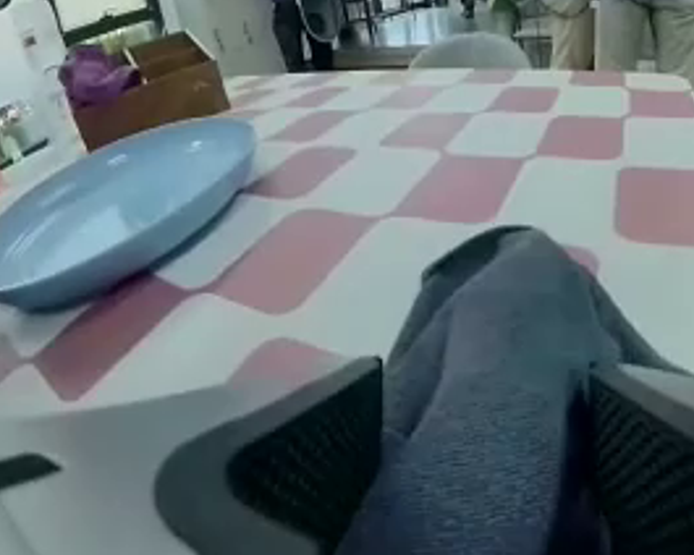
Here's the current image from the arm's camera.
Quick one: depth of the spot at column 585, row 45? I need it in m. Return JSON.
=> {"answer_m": 1.322}
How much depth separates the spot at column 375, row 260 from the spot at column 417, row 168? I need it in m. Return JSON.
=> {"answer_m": 0.065}
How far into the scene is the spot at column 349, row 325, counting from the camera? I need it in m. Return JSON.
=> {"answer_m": 0.184}
